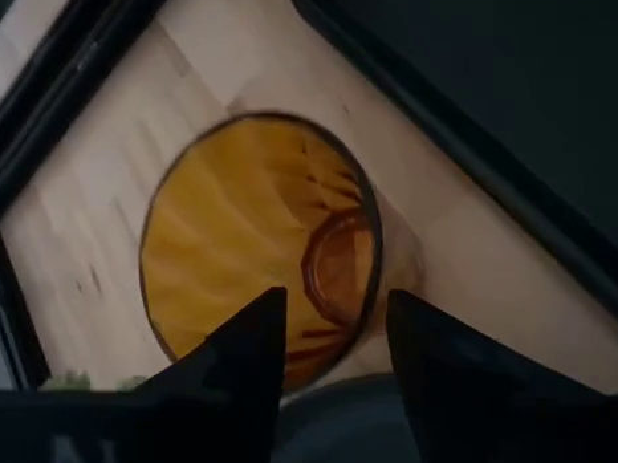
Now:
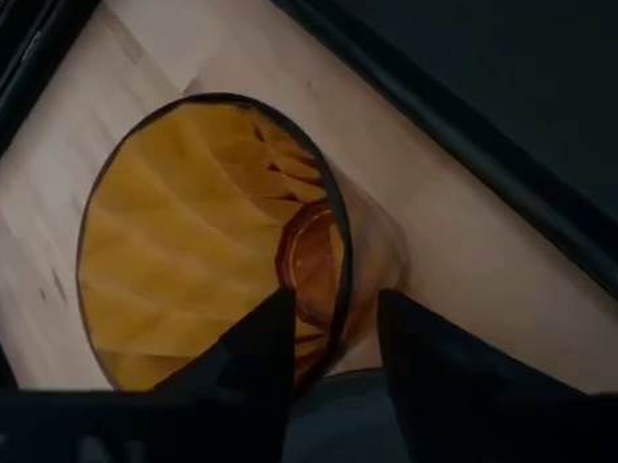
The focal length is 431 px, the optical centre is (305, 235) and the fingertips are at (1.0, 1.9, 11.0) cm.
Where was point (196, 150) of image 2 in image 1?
[250, 160]
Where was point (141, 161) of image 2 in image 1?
[203, 166]
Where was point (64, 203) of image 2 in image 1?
[106, 203]
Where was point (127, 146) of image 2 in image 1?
[192, 153]
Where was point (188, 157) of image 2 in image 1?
[242, 165]
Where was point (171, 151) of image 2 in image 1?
[229, 159]
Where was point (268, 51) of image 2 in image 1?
[309, 75]
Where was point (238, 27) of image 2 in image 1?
[282, 51]
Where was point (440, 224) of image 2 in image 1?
[460, 242]
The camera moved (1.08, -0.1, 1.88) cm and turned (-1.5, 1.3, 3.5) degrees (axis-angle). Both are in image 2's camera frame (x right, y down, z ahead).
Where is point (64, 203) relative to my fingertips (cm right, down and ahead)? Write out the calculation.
Match in image 1: (106, 203)
Lens distortion: small
Corrected for the turn = (106, 203) rotated by (1.5, -1.3, -3.5) degrees = (92, 204)
Parallax in x = 92 - 64 = 28 px
Pixels from centre = 92 - 305 = -213 px
Depth = (focal length * move right - pixels from centre * move ahead) / parallax = (431 * 1.08 - (-213) * 1.88) / 28 = (465.48 - (-400.44)) / 28 = 865.92 / 28 = 30.9 cm
Right of the camera ≈ -17.5 cm
Down from the camera ≈ -2.3 cm
From the fingertips = (right, down, depth) - fingertips = (-17.5, -2.3, 30.9) - (1.0, 1.9, 11.0) = (-18.5, -4.2, 19.9) cm
Between the fingers? no
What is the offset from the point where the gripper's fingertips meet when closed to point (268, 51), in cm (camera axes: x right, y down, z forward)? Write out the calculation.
Match in image 1: (309, 75)
Lens distortion: small
Corrected for the turn = (309, 75) rotated by (1.5, -1.3, -3.5) degrees = (289, 62)
Parallax in x = 289 - 268 = 21 px
Pixels from centre = 289 - 305 = -16 px
Depth = (focal length * move right - pixels from centre * move ahead) / parallax = (431 * 1.08 - (-16) * 1.88) / 21 = (465.48 - (-30.08)) / 21 = 495.56 / 21 = 23.6 cm
Right of the camera = (x - centre x) * depth / focal length = (268 - 305) * 23.6 / 431 = -2.0 cm
Down from the camera = (y - centre y) * depth / focal length = (51 - 235) * 23.6 / 431 = -10.1 cm
From the fingertips = (right, down, depth) - fingertips = (-2.0, -10.1, 23.6) - (1.0, 1.9, 11.0) = (-3.0, -12.0, 12.6) cm
Between the fingers? no
